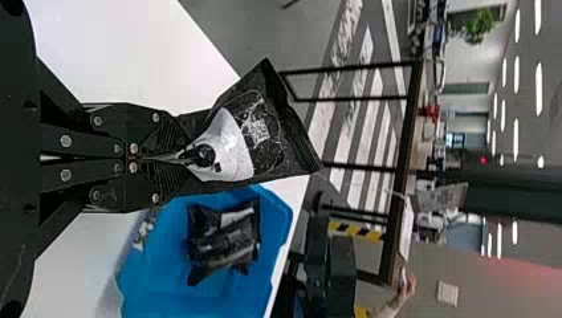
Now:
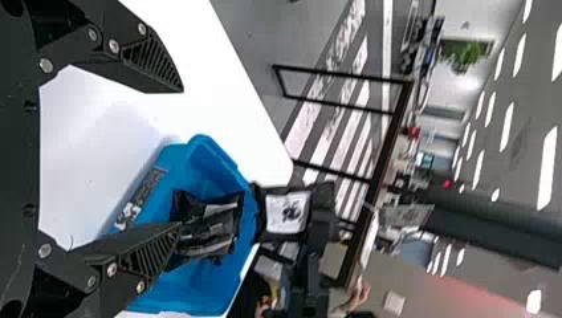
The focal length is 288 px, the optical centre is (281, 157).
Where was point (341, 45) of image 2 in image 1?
[344, 40]
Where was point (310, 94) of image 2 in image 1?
[322, 94]
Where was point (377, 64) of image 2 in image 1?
[385, 51]
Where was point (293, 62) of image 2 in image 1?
[298, 66]
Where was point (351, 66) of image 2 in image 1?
[359, 59]
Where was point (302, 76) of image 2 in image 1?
[310, 77]
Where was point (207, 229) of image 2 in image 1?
[226, 238]
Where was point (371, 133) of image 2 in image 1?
[392, 121]
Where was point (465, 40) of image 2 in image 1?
[475, 9]
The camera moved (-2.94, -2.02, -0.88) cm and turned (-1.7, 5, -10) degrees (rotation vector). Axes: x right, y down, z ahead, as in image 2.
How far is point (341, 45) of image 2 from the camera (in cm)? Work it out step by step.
In image 1: (344, 40)
Lens distortion: small
Without the rotation = (344, 40) rotated by (1.7, -5, 10) degrees = (339, 43)
Disparity in x = 339 - 341 = -2 px, too small to triangulate
Estimated depth: about 316.4 cm
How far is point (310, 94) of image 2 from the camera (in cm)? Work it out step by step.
In image 1: (322, 94)
Lens distortion: small
Without the rotation = (322, 94) rotated by (1.7, -5, 10) degrees = (308, 92)
Disparity in x = 308 - 310 = -2 px, too small to triangulate
Estimated depth: about 277.9 cm
